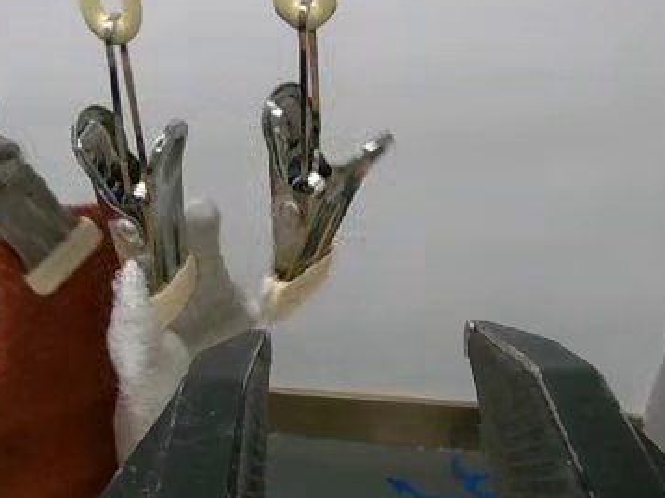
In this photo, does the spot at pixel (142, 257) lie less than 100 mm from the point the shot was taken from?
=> nope
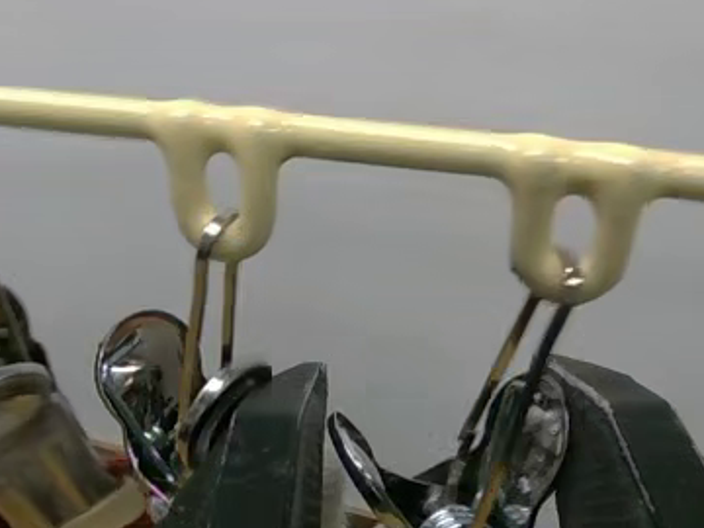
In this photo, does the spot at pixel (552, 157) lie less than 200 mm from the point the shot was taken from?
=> yep
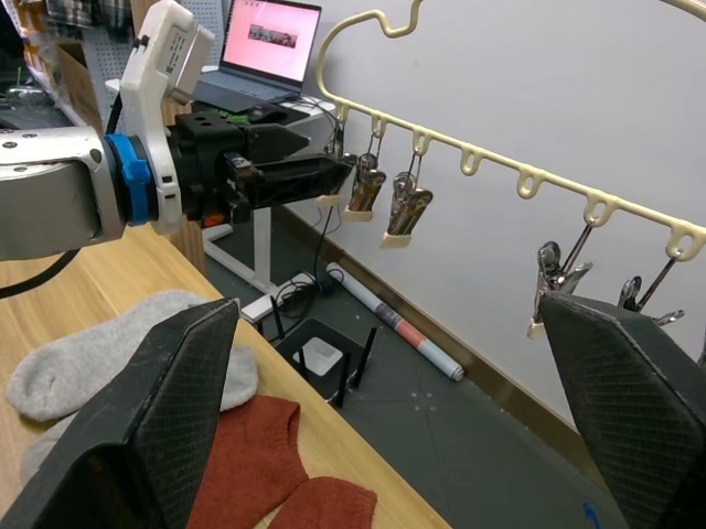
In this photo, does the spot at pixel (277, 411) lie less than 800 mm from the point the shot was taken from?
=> yep
